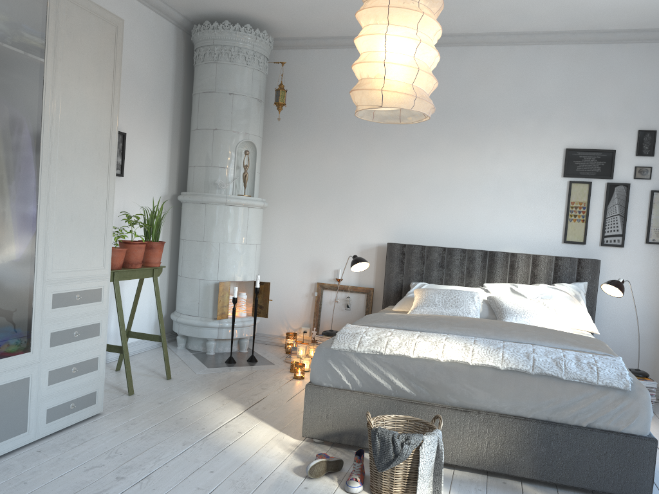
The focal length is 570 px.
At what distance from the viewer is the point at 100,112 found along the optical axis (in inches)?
117

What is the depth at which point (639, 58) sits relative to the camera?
175 inches

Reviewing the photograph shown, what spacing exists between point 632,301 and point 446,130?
204cm

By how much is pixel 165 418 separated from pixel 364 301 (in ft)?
7.68

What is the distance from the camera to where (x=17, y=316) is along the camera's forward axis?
11.1ft

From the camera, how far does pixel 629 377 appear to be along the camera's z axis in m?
2.64

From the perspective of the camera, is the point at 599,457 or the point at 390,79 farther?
the point at 599,457

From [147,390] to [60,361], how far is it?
0.92m

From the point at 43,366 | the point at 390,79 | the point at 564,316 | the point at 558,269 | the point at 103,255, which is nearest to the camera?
the point at 390,79

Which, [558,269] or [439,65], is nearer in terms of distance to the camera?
[558,269]

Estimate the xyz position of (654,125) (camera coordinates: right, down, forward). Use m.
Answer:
(2.52, -1.03, 4.42)

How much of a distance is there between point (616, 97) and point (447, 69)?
1353 mm

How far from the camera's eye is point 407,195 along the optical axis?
4991 millimetres

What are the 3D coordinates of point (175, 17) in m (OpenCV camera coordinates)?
(-1.27, -1.99, 4.71)

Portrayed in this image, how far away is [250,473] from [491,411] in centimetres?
117

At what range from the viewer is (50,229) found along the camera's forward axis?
2.72 meters

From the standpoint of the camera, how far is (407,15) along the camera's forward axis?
2.04 m

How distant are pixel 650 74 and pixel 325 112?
2.63 meters

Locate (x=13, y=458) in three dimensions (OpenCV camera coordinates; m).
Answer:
(-1.41, 0.90, 2.56)

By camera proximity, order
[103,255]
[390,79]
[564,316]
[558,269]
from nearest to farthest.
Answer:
1. [390,79]
2. [103,255]
3. [564,316]
4. [558,269]

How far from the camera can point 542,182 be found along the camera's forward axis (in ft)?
15.3

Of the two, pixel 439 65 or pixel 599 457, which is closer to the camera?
pixel 599 457

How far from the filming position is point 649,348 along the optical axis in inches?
176
